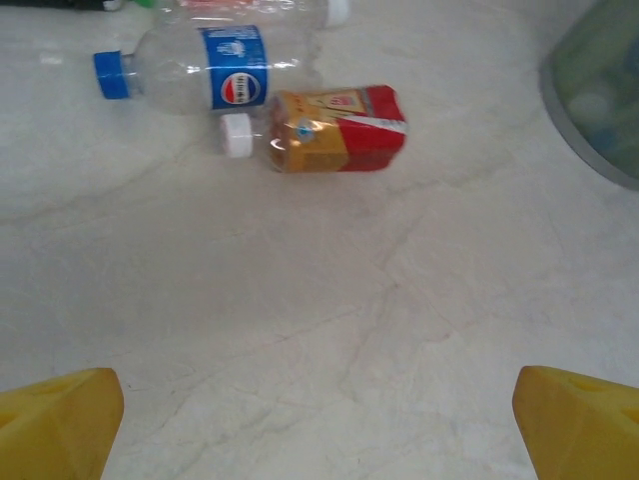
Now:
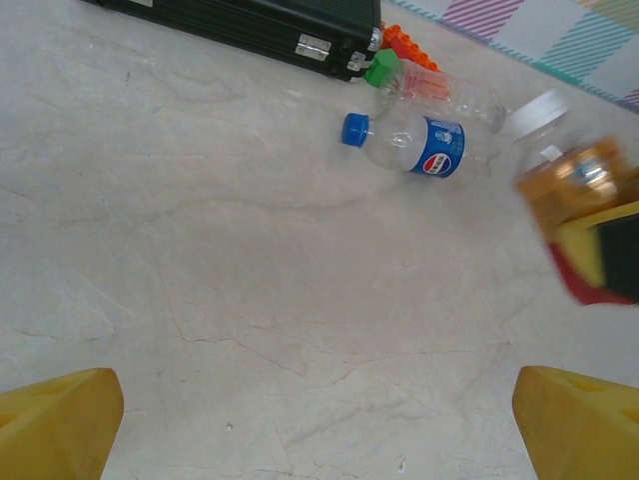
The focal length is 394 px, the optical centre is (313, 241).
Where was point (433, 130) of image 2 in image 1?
[214, 44]
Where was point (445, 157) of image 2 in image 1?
[245, 76]
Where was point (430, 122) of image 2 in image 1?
[209, 34]
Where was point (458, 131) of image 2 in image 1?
[252, 36]
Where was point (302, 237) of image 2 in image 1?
[75, 245]
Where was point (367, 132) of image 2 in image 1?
[124, 74]
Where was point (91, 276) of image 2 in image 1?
out of view
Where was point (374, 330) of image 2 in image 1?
[209, 334]
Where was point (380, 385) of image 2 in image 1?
[231, 403]
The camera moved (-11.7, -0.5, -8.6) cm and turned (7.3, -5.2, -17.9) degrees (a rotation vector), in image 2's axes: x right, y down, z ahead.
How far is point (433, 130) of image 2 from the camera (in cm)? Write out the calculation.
In image 1: (214, 44)
Lens distortion: small
With the camera's turn undone = (214, 44) rotated by (-7.3, 5.2, 17.9) degrees = (308, 91)
Shift in x = 308 - 433 = -125 px
Pixels from centre = 308 - 313 = -5 px
Depth = (focal length × move right - pixels from centre × move ahead) / shift = (394 × (-11.7) - (-5) × (-8.6)) / (-125) = (-4609.8 - 43) / (-125) = -4652.8 / (-125) = 37.2 cm
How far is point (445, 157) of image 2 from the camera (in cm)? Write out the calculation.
In image 1: (245, 76)
Lens distortion: small
With the camera's turn undone = (245, 76) rotated by (-7.3, 5.2, 17.9) degrees = (327, 126)
Shift in x = 327 - 445 = -118 px
Pixels from centre = 327 - 313 = 14 px
Depth = (focal length × move right - pixels from centre × move ahead) / shift = (394 × (-11.7) - 14 × (-8.6)) / (-118) = (-4609.8 - (-120.4)) / (-118) = -4489.4 / (-118) = 38.0 cm
